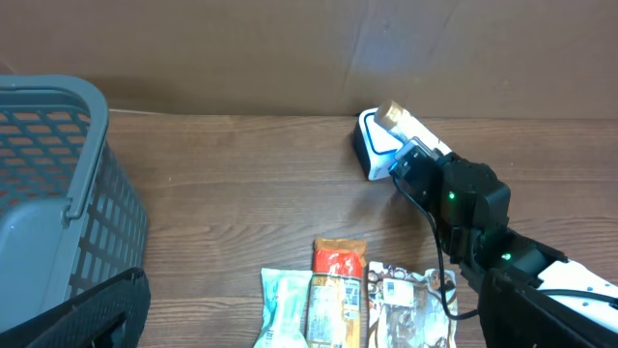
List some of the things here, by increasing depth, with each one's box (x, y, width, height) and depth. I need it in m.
1. gray plastic basket: [0, 75, 147, 257], 0.299 m
2. red and brown snack packet: [306, 238, 60, 110], 0.496 m
3. light blue packet: [254, 268, 59, 80], 0.500 m

